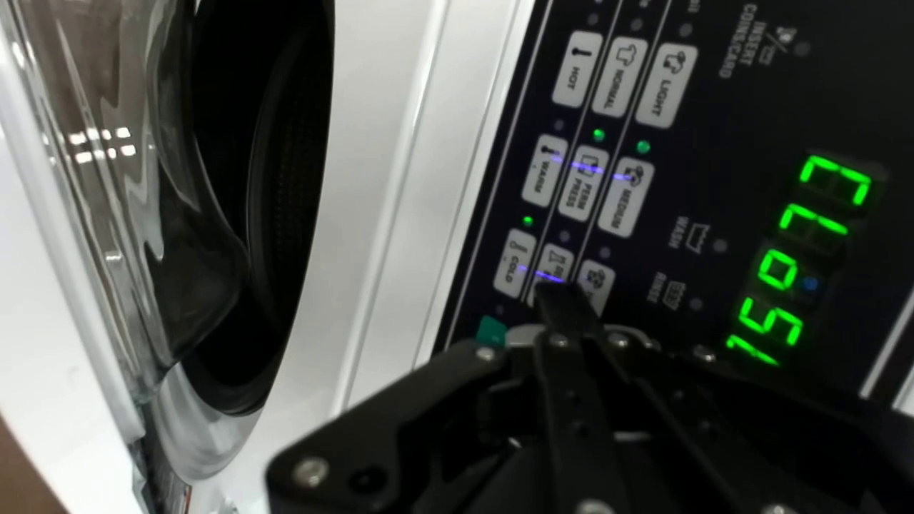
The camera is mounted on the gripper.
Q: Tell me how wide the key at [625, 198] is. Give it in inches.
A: 0.4 inches.
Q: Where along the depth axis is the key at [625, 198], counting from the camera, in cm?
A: 16.2 centimeters.
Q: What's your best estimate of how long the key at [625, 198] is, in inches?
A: 0.9 inches.
